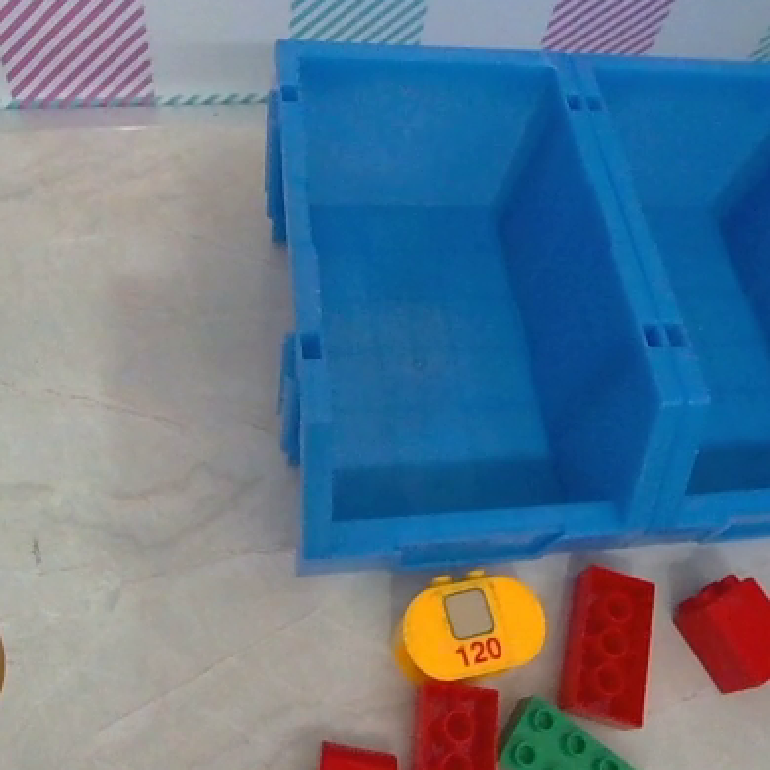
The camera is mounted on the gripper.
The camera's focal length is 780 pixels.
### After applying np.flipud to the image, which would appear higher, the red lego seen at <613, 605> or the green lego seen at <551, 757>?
The green lego.

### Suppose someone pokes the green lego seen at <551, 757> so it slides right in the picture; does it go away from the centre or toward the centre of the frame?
Away from the centre.

